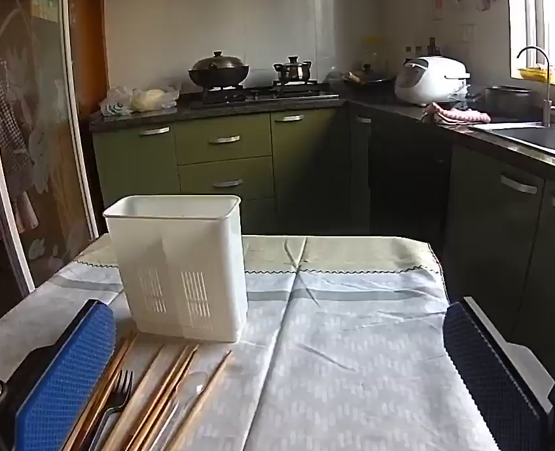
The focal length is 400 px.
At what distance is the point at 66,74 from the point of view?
145.1cm

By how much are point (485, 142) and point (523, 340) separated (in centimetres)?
54.7

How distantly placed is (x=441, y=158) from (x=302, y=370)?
40.00 inches

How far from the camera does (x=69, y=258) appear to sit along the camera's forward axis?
1.395 m

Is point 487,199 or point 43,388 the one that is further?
point 487,199

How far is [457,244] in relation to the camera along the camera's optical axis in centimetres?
120.2

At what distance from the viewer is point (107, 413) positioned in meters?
0.341

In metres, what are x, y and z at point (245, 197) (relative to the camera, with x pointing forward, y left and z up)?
(2.032, 0.160, 0.142)

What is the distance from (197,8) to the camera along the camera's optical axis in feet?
6.856

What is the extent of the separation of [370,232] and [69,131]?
145.0 centimetres

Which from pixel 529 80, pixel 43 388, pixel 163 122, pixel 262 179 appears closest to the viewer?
pixel 43 388

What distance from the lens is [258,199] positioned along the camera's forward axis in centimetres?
205.0

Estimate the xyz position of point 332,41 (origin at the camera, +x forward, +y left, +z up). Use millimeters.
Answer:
(2322, -346, 1143)

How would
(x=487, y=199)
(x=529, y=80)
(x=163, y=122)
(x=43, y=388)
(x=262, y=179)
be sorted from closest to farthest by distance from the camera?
(x=43, y=388) < (x=487, y=199) < (x=529, y=80) < (x=163, y=122) < (x=262, y=179)

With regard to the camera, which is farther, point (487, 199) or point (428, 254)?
point (487, 199)

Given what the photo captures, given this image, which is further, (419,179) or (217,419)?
(419,179)

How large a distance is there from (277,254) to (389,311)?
8.60 inches

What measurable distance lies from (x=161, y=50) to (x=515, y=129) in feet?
6.281

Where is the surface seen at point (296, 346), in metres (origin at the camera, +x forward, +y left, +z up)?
(0.435, -0.021, -0.135)

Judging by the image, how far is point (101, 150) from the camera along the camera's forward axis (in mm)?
1777

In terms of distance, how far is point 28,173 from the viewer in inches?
42.13

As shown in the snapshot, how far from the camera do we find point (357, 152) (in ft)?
6.268

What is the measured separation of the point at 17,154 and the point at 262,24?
170.7 centimetres
